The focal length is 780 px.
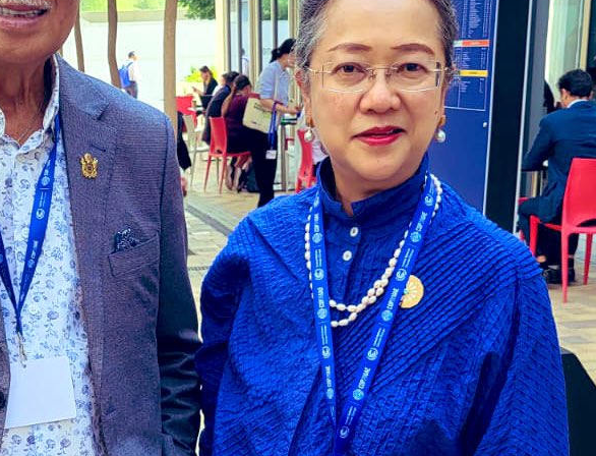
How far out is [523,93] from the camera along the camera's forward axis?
9.94 ft

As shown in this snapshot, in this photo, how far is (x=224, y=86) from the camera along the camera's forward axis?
35.1 feet

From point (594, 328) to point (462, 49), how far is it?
8.69ft

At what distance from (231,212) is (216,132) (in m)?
1.68

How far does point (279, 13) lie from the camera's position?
16818 millimetres

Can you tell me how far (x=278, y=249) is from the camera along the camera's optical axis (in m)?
1.35

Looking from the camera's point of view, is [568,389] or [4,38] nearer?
[4,38]

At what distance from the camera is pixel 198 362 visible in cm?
149

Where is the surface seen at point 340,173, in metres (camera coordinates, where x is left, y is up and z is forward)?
(-0.07, 0.09, 1.31)

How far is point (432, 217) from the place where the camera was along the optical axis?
1281 mm

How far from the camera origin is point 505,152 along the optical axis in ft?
10.5

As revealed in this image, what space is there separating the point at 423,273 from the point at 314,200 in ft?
0.84

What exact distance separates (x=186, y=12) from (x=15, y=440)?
3681 centimetres

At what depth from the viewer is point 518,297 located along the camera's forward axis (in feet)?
3.90

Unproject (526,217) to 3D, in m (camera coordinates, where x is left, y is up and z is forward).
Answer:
(-1.73, 0.10, 6.24)

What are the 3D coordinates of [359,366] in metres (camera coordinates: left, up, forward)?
(-0.09, -0.21, 1.23)

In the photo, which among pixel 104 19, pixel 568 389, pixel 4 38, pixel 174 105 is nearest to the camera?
pixel 4 38

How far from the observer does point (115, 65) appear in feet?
37.4

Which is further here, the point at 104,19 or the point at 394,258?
the point at 104,19

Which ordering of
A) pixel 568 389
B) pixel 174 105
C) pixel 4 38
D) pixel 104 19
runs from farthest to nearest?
pixel 104 19 > pixel 174 105 > pixel 568 389 > pixel 4 38

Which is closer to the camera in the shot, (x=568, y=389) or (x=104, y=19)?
(x=568, y=389)

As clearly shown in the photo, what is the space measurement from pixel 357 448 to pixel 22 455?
52cm

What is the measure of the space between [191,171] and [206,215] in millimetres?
2847
